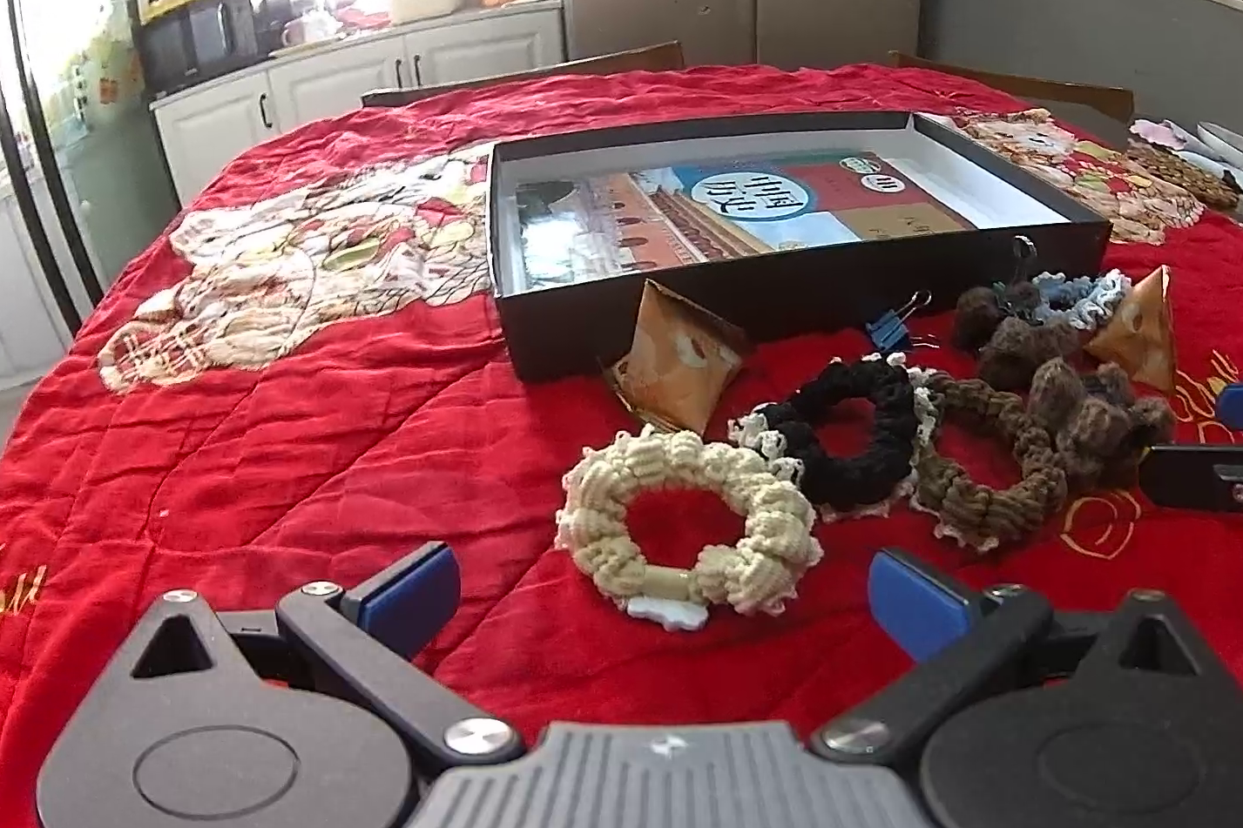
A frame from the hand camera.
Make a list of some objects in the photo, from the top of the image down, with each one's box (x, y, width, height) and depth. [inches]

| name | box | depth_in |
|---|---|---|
| wooden chair | [361, 41, 325, 66] | 32.4 |
| wooden chair | [889, 50, 246, 75] | 32.9 |
| black shallow box | [489, 111, 621, 270] | 9.7 |
| light blue scrunchie | [1030, 269, 102, 62] | 9.8 |
| brown scrunchie | [952, 281, 129, 110] | 9.8 |
| blue binder clip | [864, 289, 75, 65] | 10.6 |
| black scrunchie | [756, 358, 161, 154] | 7.4 |
| brown scrunchie | [1027, 359, 149, 131] | 7.3 |
| brown scrunchie | [915, 373, 153, 178] | 6.8 |
| cream scrunchie | [555, 427, 267, 187] | 6.2 |

